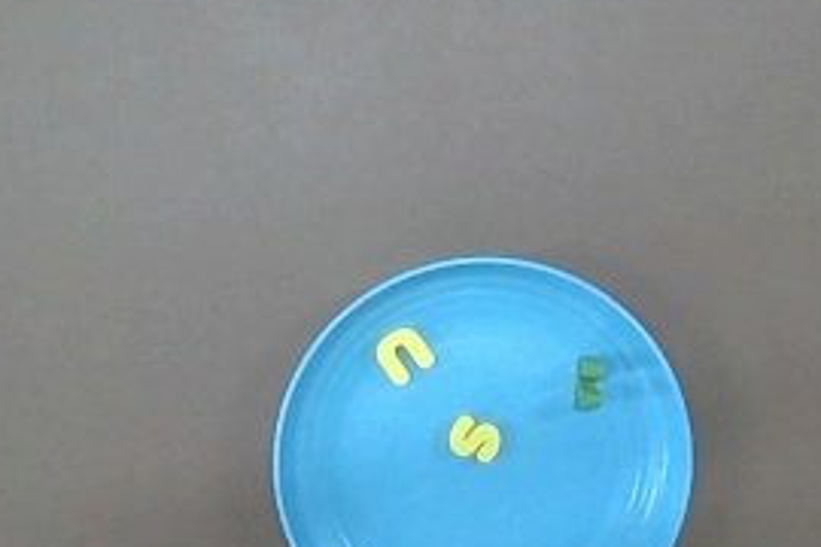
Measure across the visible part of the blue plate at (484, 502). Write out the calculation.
Physical size ≈ 19.6 cm
Opposite edges: (275, 463), (691, 463)
Size in pixels = 691 - 275 = 416 px
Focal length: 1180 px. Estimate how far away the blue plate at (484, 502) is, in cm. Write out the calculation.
Depth = focal length * physical size / size in pixels = 1180 * 19.6 / 416 = 55.6 cm
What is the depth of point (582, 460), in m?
0.57
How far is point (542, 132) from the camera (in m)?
0.56
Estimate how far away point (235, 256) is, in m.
0.56
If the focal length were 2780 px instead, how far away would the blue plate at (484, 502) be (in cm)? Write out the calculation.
Depth = focal length * physical size / size in pixels = 2780 * 19.6 / 416 = 131.0 cm
